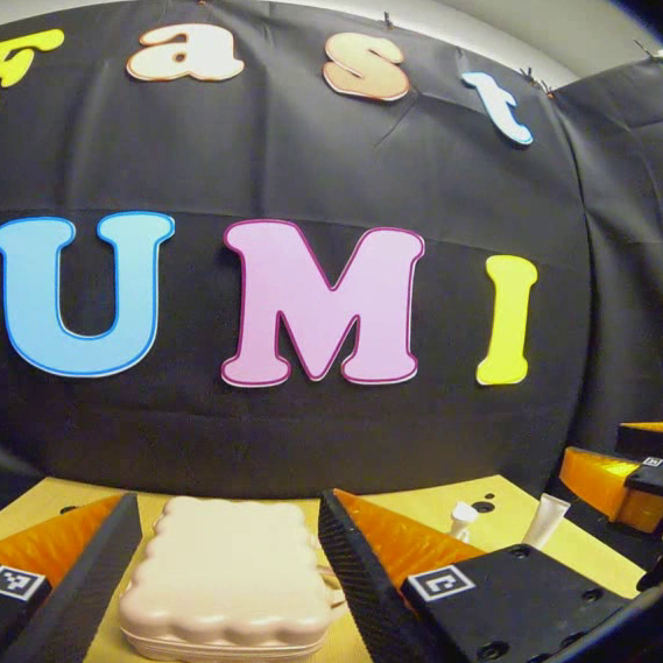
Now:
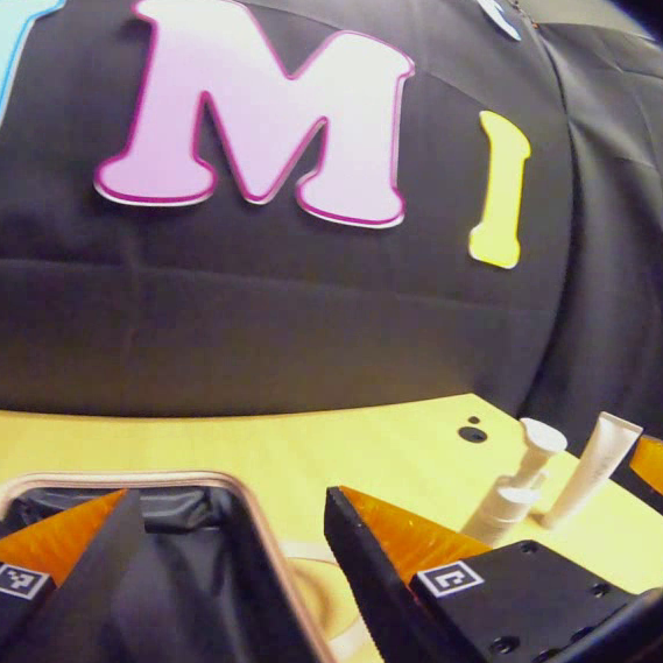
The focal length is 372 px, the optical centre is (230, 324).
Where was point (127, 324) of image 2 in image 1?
[240, 449]
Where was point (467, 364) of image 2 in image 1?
[489, 455]
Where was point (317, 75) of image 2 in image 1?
[350, 280]
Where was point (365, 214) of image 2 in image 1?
[388, 376]
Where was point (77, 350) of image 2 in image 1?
[207, 464]
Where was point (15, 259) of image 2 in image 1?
[172, 411]
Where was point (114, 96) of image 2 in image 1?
[227, 312]
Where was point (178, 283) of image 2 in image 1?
[272, 425]
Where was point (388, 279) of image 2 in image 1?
[408, 410]
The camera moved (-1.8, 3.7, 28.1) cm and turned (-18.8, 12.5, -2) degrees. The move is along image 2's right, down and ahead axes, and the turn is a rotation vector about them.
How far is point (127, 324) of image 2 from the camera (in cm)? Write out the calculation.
In image 1: (240, 449)
Lens distortion: too large to triangulate
Estimated depth ≈ 40.9 cm
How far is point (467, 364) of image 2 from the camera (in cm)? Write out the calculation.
In image 1: (489, 455)
Lens distortion: too large to triangulate
Estimated depth ≈ 58.5 cm
